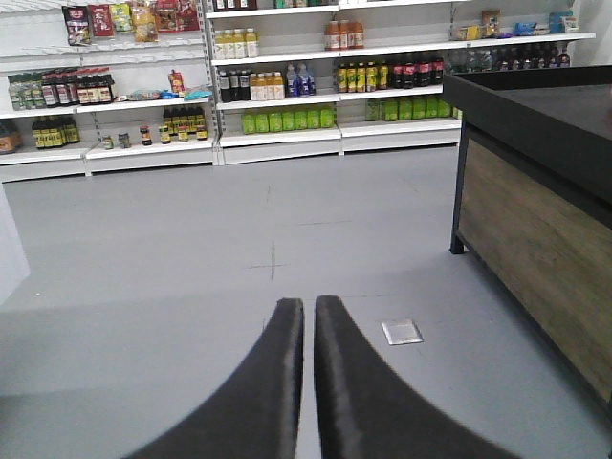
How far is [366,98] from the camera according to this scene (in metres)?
3.448

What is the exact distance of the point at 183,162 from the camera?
3458mm

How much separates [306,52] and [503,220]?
2.372 meters

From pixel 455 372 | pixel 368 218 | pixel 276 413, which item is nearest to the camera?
pixel 276 413

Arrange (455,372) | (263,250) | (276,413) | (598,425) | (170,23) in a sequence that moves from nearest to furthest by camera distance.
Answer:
1. (276,413)
2. (598,425)
3. (455,372)
4. (263,250)
5. (170,23)

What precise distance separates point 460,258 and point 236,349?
102.8 cm

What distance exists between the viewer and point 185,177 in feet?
10.712

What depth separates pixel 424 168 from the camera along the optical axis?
312.4 cm

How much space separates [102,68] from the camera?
349.2 centimetres

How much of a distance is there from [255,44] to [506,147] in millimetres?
2229

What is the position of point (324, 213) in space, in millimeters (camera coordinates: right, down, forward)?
(108, -5, 2546)

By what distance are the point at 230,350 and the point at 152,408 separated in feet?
0.991

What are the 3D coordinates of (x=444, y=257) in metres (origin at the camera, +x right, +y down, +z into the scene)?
(0.599, 0.185, 2.038)

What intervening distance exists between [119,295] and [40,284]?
0.398 meters

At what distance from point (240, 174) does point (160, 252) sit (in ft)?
3.740

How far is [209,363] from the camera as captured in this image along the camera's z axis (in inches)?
59.49

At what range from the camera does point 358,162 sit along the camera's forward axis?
3.338 metres

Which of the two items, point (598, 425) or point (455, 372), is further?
point (455, 372)

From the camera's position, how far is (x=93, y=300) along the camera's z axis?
1901 mm

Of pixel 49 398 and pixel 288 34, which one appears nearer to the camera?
pixel 49 398

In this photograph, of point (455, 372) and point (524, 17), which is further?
point (524, 17)

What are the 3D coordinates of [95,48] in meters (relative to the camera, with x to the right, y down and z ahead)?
(-1.504, -1.199, 3.432)

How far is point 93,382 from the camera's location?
4.820 ft
